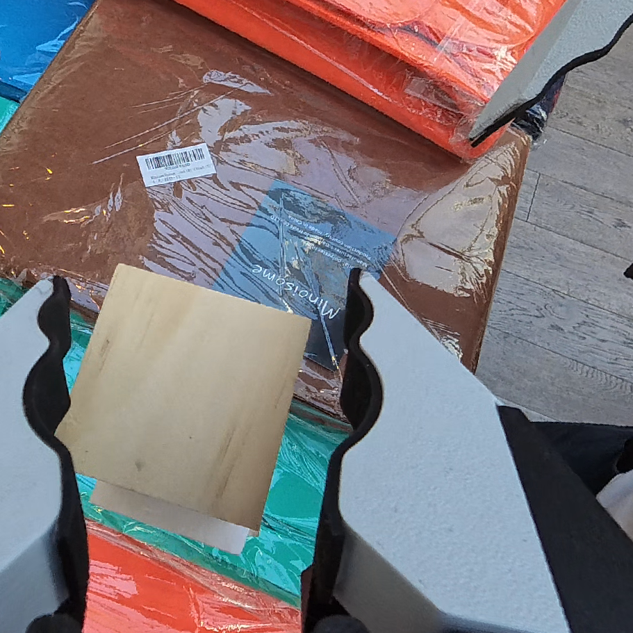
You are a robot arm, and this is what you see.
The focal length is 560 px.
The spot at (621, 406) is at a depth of 152.7 cm.
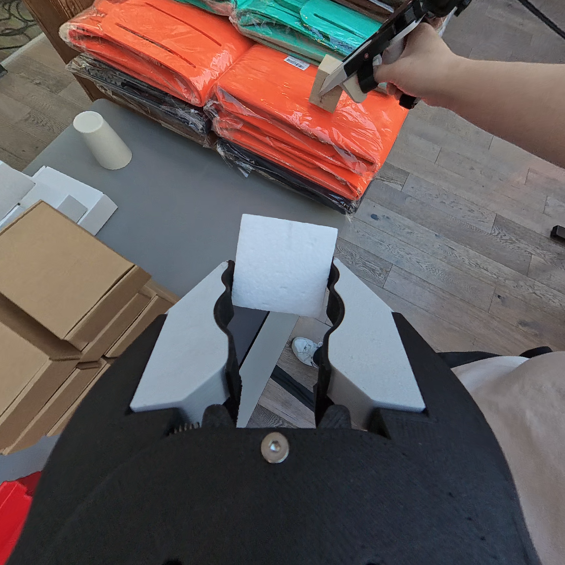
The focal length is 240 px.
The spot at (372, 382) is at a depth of 6.7 cm.
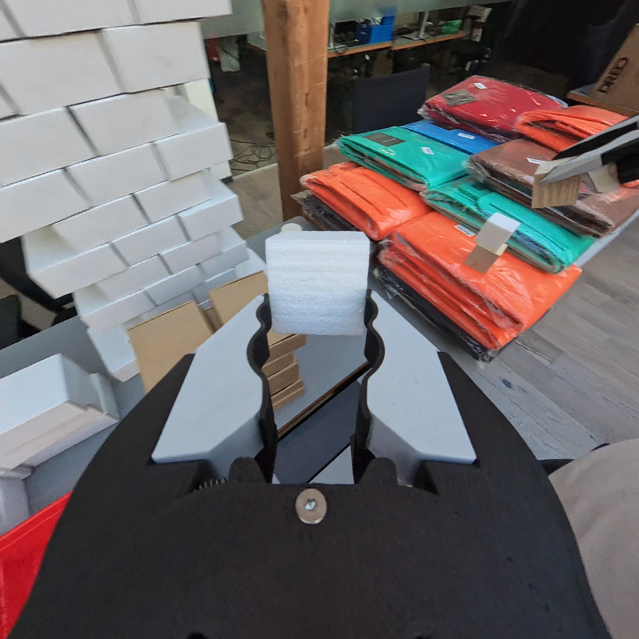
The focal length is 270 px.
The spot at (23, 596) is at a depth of 40.3 cm.
